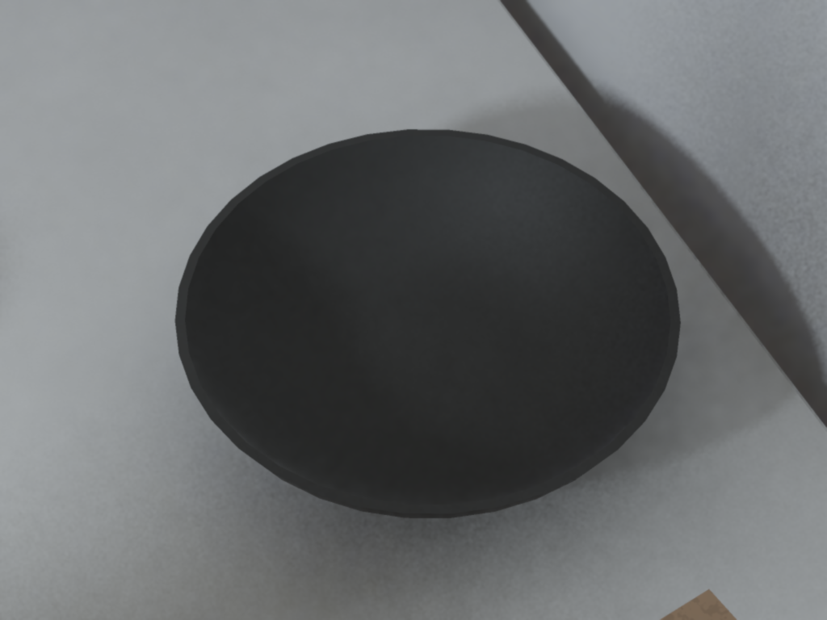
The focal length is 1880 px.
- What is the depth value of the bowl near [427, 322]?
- The bowl near [427, 322] sits about 0.602 m away.
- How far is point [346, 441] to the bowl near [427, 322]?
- Looks like 0.053 m.
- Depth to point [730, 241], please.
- Roughly 0.629 m from the viewpoint.
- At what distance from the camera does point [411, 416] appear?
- About 0.577 m.
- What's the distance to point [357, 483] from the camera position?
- 0.553 m from the camera.
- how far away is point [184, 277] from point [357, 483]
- I'd say 0.083 m.
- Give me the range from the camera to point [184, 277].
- Somewhere near 0.571 m.
